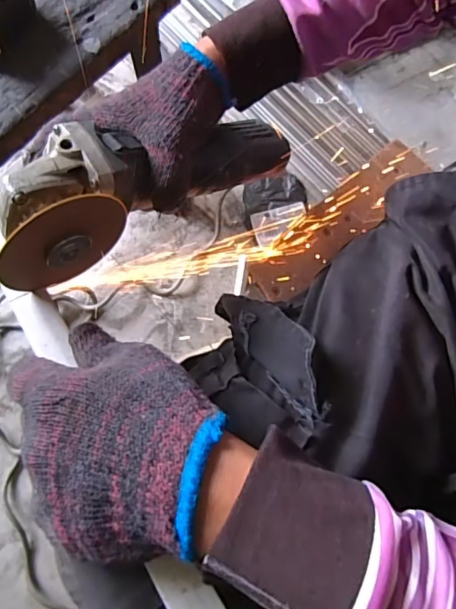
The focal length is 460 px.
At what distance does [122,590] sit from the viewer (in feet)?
0.87

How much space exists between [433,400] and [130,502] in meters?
0.20

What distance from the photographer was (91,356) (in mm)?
280

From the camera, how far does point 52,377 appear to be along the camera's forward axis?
24.6 cm

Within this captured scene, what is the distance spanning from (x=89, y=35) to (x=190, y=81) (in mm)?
156

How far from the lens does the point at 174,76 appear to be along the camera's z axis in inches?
12.31

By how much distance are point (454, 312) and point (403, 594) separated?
0.17m

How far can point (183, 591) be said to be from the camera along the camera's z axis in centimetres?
26.3

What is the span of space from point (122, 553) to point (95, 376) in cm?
8.5

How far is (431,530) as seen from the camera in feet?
0.80

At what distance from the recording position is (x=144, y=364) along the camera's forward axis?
0.26m

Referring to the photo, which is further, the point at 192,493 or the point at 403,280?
the point at 403,280

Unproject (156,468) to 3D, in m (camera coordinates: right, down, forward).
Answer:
(-0.036, 0.073, 0.225)

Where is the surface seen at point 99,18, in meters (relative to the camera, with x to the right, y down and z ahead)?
(-0.125, -0.276, 0.392)

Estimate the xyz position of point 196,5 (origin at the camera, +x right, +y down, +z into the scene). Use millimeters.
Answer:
(-67, -609, 844)

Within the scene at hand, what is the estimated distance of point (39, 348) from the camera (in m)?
0.29

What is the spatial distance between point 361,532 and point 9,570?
0.61m

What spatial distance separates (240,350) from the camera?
33.8 cm

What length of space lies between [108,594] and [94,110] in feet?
1.01

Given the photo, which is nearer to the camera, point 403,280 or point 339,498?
point 339,498

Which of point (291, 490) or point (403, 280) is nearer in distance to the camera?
point (291, 490)
